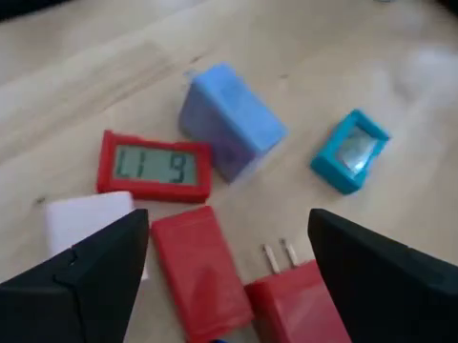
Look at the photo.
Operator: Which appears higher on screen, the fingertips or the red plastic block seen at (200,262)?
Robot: The fingertips
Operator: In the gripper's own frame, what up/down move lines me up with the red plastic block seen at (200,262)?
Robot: Down: 4 centimetres
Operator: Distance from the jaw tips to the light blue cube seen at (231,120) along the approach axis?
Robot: About 7 centimetres
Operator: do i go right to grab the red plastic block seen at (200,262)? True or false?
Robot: False
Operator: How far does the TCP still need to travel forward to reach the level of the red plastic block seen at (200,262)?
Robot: About 3 centimetres
